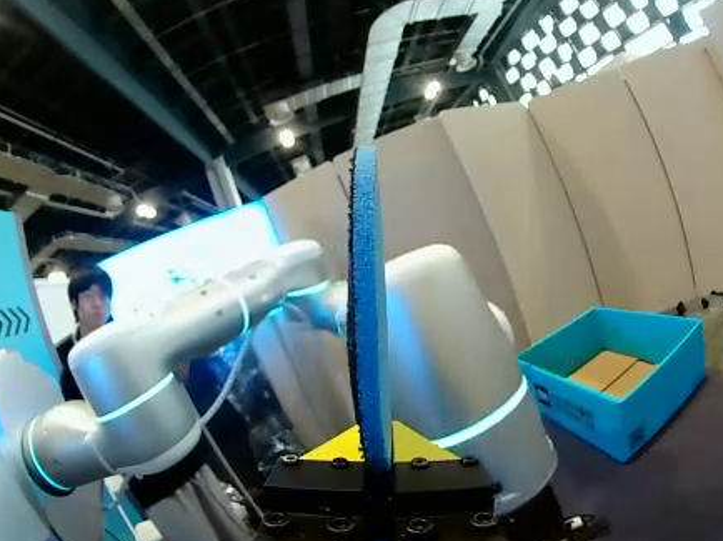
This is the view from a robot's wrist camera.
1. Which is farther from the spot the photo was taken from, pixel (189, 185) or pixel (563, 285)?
Pixel (189, 185)
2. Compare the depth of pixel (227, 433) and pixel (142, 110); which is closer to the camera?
Pixel (227, 433)
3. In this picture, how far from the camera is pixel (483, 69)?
5.11 m
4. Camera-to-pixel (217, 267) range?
1.78 m
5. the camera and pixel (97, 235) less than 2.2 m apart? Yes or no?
No
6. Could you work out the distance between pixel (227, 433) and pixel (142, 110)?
3.95 m
